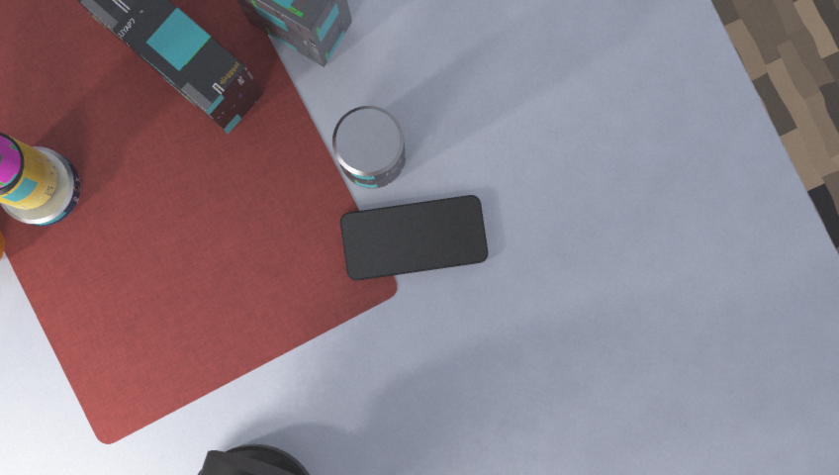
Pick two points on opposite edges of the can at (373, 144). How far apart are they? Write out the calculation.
Real span: about 7.1 cm
Opposite edges: (340, 161), (401, 130)
Span in the image = sqrt((401 - 340)^2 + (161 - 130)^2) = 68 px
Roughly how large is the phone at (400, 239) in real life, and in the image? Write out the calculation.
Real span: about 15.7 cm
Opposite edges: (343, 248), (484, 227)
Span in the image = sqrt((484 - 343)^2 + (248 - 227)^2) = 143 px
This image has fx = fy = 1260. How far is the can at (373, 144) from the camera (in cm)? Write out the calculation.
Depth = focal length * real span / span in the image = 1260 * 7.1 / 68 = 131.6 cm
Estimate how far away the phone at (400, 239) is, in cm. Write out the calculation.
Depth = focal length * real span / span in the image = 1260 * 15.7 / 143 = 138.3 cm
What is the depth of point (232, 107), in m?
1.342
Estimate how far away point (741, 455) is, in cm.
137.5
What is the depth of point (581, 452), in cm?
137.7
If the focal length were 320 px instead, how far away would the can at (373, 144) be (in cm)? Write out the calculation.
Depth = focal length * real span / span in the image = 320 * 7.1 / 68 = 33.4 cm
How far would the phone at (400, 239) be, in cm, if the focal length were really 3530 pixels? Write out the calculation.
Depth = focal length * real span / span in the image = 3530 * 15.7 / 143 = 387.6 cm
